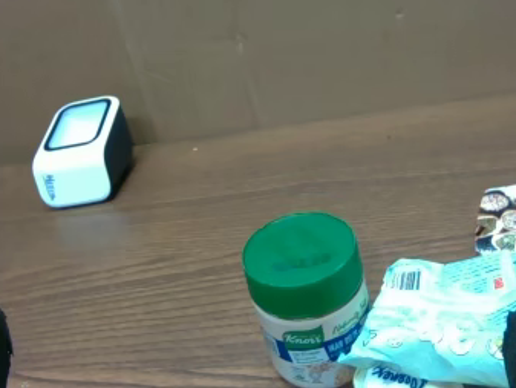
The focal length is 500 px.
What is the Euclidean distance from the gripper fingertips to the green-lidded jar at pixel (300, 256) in millimetres? 179mm
Check whether the green packet at pixel (444, 304) sits less than 80mm away from the jaw tips. (yes/no) no
